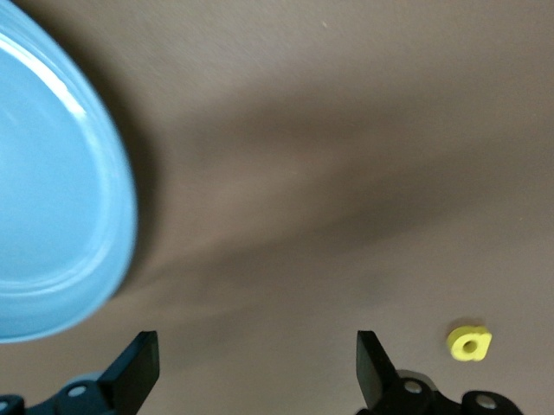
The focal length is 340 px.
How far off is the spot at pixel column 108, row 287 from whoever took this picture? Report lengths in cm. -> 19.5
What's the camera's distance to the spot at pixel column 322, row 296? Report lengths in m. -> 0.220
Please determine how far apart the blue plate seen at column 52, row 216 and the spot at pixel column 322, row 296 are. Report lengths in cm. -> 16.8
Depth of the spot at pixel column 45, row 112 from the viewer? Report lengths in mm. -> 165
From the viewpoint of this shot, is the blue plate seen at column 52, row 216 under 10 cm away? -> nope
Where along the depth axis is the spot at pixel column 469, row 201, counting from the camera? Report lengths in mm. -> 196
